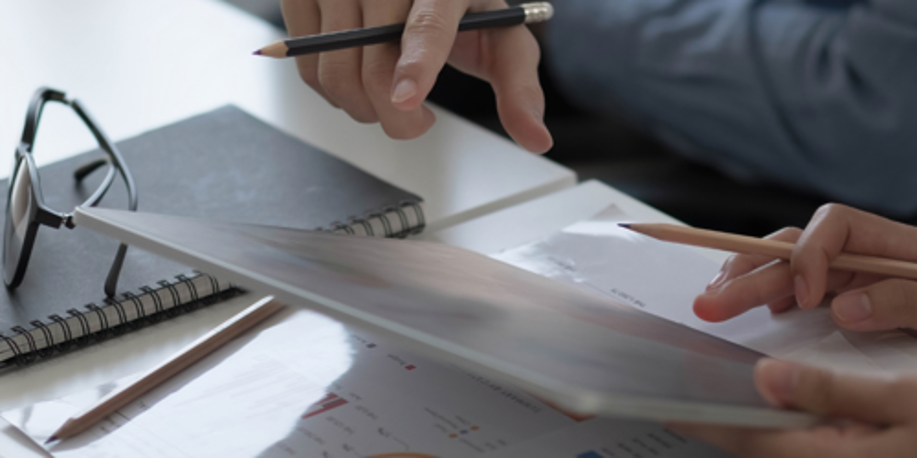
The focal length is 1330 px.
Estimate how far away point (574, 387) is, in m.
0.377
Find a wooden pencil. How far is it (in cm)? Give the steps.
Position in the image: (169, 369)
Edge pixels: (46, 442), (277, 303)
Apparent size = √((277 - 46)² + (442 - 303)²) = 270 px
True size ≈ 10.3 cm
Distance = focal length · true size / apparent size = 1330 · 10.3 / 270 = 50.7 cm
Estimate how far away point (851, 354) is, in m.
0.505
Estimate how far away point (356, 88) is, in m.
0.595
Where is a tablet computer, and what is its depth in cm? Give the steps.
Position in the image: (477, 314)
Edge pixels: (81, 209), (813, 418)
Apparent size = √((813 - 81)² + (418 - 209)²) = 761 px
True size ≈ 24.1 cm
Distance = focal length · true size / apparent size = 1330 · 24.1 / 761 = 42.1 cm
